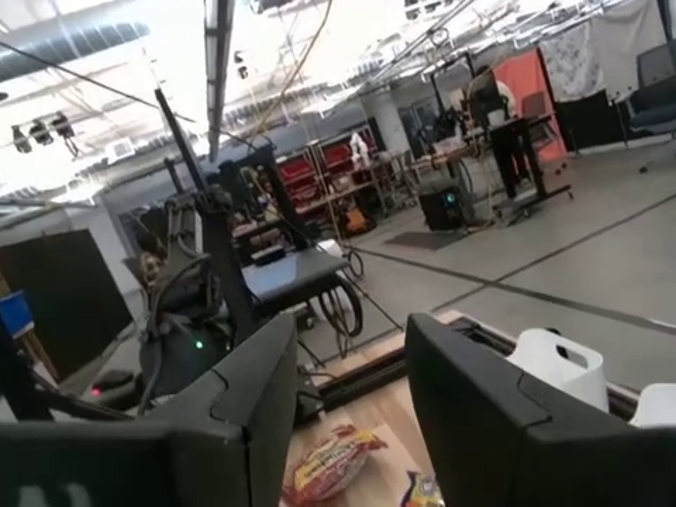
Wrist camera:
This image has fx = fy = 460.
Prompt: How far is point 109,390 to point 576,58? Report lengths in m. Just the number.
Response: 5.60

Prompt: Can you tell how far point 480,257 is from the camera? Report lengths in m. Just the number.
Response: 4.00

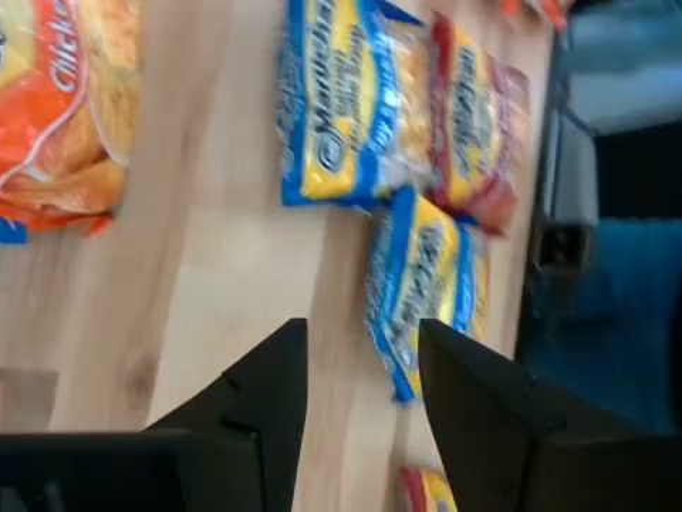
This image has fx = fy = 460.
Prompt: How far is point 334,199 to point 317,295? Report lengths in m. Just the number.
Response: 0.07

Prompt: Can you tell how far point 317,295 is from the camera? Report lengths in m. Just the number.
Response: 0.29

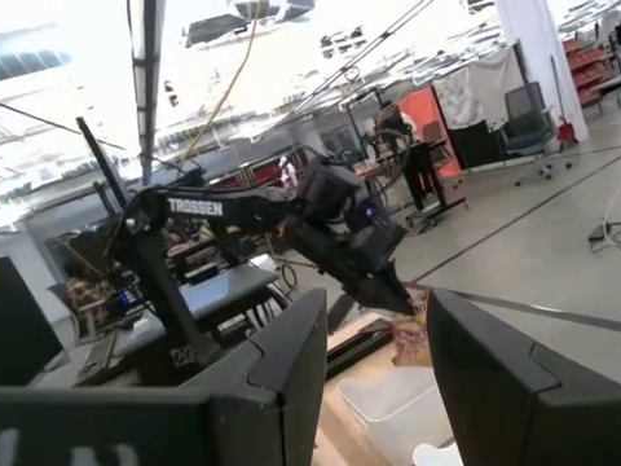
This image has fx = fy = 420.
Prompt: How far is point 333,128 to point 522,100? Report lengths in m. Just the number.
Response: 2.39

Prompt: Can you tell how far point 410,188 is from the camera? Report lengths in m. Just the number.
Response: 5.41

